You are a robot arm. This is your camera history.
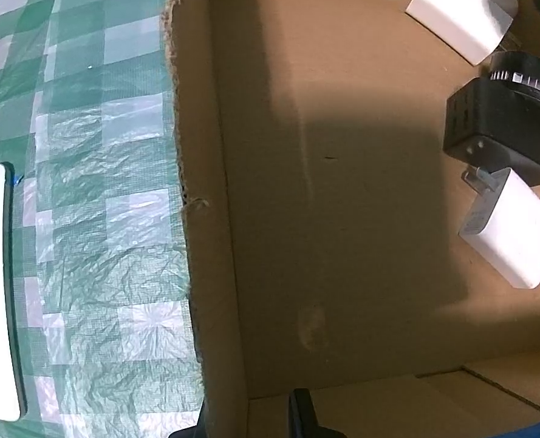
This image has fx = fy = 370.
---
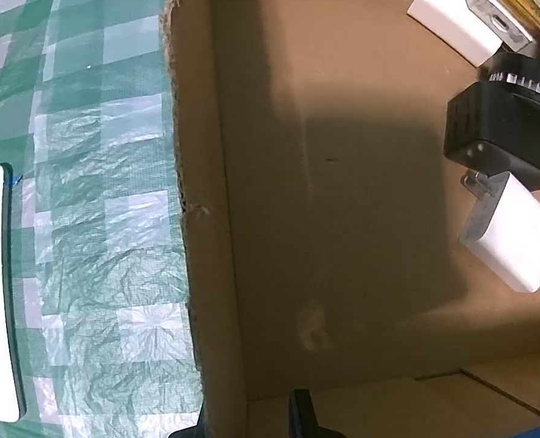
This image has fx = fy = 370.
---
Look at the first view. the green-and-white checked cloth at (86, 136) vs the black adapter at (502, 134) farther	the green-and-white checked cloth
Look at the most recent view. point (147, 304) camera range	17.9 centimeters
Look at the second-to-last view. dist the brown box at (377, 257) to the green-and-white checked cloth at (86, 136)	17.2 centimeters
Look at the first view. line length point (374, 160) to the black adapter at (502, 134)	7.1 centimeters
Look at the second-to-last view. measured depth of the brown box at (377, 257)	18.7 centimeters
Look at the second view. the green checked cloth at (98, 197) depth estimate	18.5 centimeters
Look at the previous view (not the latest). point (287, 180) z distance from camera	18.9 centimeters
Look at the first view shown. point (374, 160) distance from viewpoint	19.4 centimeters
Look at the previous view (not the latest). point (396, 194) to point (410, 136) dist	3.6 centimeters
